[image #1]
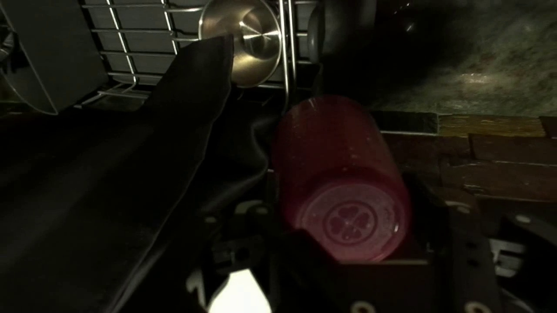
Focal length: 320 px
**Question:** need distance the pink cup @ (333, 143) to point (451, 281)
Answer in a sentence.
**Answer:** It comes to 8.0 cm.

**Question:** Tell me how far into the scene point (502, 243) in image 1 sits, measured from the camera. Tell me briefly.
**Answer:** About 11.2 cm.

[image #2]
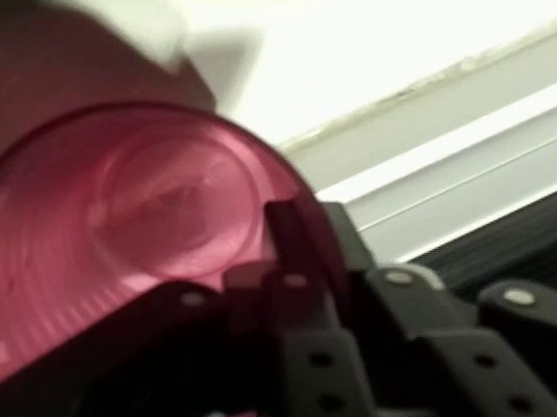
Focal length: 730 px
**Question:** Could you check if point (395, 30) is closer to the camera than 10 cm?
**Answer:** no

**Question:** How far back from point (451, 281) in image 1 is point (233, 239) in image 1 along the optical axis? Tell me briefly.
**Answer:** 3.6 cm farther.

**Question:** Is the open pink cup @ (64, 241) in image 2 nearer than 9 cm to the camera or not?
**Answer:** no

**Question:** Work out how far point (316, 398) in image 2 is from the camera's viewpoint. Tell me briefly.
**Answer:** Around 9.3 cm.

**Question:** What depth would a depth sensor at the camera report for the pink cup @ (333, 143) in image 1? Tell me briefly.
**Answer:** 14.7 cm from the camera.

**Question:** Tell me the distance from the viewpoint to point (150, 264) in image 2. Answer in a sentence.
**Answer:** It's about 18.7 cm away.

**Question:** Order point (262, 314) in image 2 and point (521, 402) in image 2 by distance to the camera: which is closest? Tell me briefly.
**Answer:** Point (521, 402) in image 2, it seems.

